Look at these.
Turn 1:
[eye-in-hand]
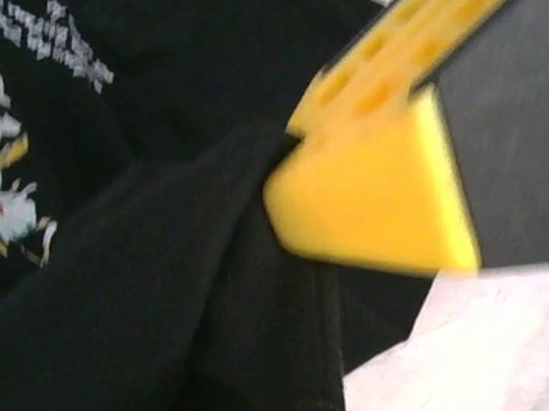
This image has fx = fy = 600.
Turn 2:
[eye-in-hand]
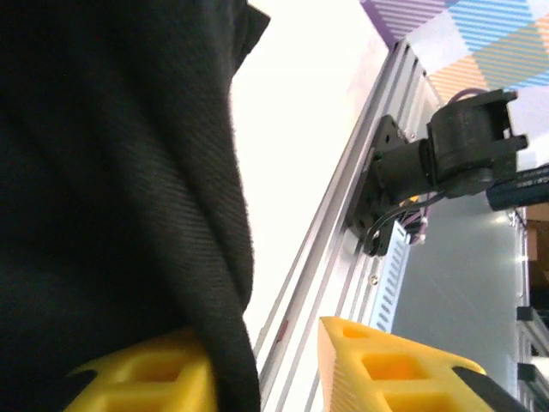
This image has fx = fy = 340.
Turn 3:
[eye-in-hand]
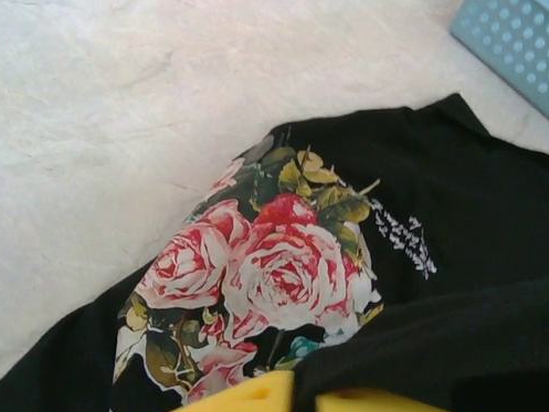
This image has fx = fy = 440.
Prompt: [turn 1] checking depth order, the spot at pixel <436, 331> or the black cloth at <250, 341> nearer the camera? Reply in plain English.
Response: I'd say the black cloth at <250, 341>.

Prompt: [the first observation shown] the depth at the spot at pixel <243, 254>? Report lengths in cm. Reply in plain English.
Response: Maybe 12.0 cm.

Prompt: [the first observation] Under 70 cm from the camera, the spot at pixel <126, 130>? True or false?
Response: true

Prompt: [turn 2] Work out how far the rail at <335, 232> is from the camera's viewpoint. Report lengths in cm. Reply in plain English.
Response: 34.5 cm, roughly.

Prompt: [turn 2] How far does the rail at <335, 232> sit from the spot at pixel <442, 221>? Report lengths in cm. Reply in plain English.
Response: The distance is about 26.9 cm.

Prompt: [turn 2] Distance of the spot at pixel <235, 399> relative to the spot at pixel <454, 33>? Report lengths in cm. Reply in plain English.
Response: roughly 65.7 cm

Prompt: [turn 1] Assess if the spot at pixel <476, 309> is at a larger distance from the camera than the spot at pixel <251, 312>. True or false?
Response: true

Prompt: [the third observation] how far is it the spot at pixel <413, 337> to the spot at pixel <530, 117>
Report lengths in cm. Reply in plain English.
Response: I'd say 43.7 cm.

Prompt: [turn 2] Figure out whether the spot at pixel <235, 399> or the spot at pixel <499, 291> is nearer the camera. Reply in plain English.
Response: The spot at pixel <235, 399> is closest.

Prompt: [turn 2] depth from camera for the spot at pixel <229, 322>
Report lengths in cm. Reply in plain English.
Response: Around 6.8 cm.

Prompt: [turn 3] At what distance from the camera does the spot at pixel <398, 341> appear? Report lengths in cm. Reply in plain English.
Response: 7.2 cm.

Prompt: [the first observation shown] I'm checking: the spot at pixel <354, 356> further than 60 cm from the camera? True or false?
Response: false

